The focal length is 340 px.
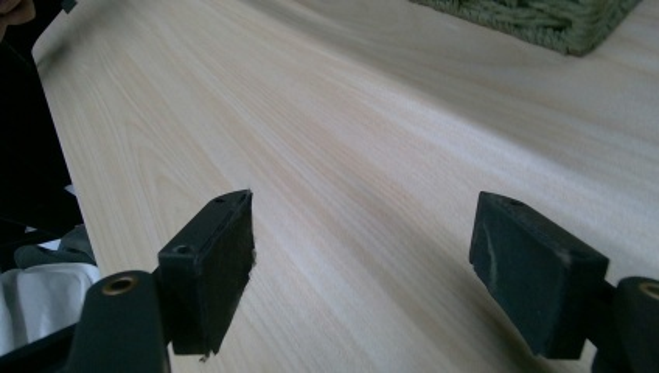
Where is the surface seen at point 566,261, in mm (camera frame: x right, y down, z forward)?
(45, 14, 64)

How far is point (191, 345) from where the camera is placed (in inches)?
2.71

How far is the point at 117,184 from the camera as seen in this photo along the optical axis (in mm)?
253

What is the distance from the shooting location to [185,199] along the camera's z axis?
0.689 ft

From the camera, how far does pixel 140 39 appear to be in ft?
1.073

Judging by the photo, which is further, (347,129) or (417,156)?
(347,129)

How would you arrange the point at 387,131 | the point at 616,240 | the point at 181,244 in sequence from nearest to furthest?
1. the point at 181,244
2. the point at 616,240
3. the point at 387,131

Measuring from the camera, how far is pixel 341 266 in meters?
0.146

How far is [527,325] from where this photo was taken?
0.246 ft

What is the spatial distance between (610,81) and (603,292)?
97mm

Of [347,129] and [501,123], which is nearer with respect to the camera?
[501,123]

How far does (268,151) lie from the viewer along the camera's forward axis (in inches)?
7.55

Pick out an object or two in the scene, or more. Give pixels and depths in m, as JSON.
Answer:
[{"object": "table", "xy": [327, 140], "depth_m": 0.175}, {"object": "basket", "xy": [544, 24], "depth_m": 0.131}]

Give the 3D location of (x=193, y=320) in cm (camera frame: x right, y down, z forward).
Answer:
(-2.7, 2.7, 6.8)

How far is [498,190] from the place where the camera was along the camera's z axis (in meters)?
0.128

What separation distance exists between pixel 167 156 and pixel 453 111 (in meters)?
0.190

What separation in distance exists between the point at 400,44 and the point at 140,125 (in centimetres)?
21.1

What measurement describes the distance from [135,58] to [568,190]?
35.5cm
